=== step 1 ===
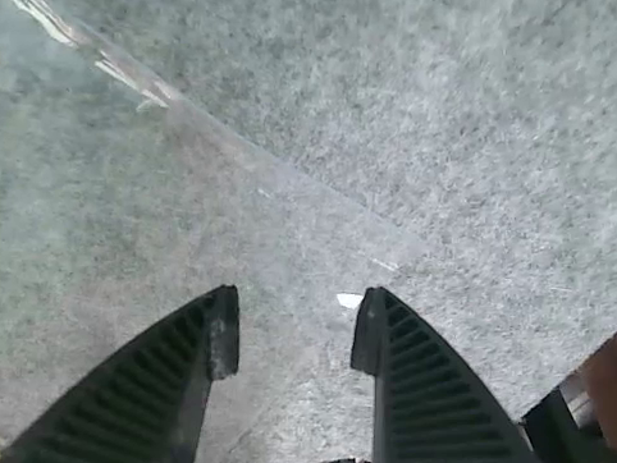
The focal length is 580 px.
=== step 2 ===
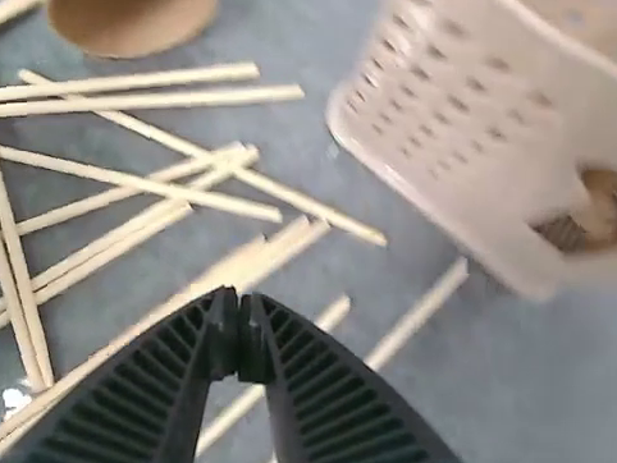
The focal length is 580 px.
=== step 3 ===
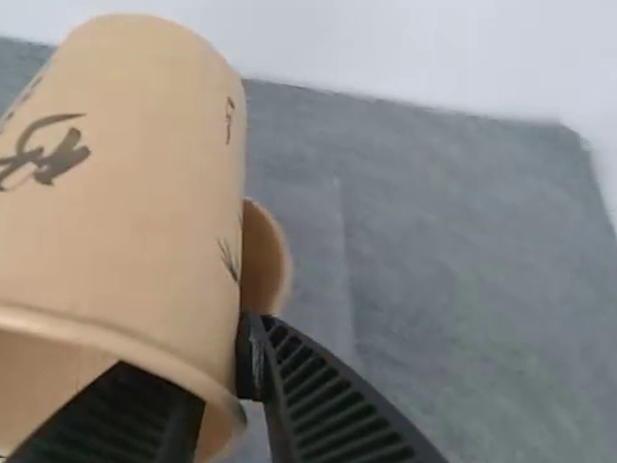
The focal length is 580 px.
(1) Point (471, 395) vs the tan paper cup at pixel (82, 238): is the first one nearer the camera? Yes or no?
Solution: No.
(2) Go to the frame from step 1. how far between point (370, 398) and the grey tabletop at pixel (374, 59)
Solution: 13.9 cm.
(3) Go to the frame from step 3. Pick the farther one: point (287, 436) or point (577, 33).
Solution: Point (577, 33).
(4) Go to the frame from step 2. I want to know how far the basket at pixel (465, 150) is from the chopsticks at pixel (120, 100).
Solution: 16.2 cm.
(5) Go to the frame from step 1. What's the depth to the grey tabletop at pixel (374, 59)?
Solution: 16.8 cm.
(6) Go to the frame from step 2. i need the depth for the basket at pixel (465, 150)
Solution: 22.6 cm.
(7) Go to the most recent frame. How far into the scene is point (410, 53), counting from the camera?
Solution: 49.4 cm.
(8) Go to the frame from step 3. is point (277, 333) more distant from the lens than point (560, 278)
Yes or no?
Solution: No.
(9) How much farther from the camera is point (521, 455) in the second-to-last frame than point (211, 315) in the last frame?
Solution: 16.8 cm.
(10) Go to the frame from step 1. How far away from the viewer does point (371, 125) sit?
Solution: 17.9 cm.
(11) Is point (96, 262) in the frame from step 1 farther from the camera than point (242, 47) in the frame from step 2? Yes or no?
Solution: No.
